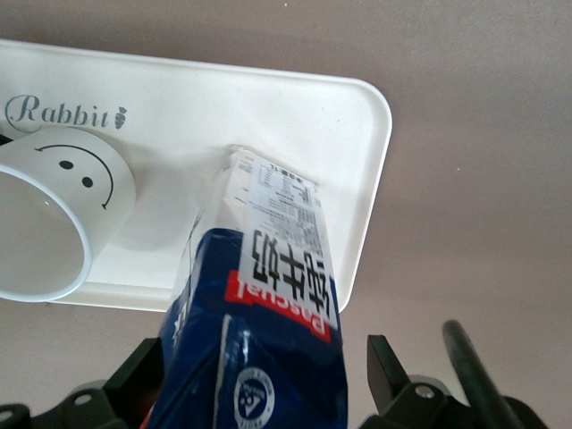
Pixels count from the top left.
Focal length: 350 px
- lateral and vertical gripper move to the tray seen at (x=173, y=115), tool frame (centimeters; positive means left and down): (7.0, -12.1)
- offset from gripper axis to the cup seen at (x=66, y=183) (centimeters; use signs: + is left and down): (11.5, -7.4)
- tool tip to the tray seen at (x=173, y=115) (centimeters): 17.1
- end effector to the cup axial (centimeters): 4.1
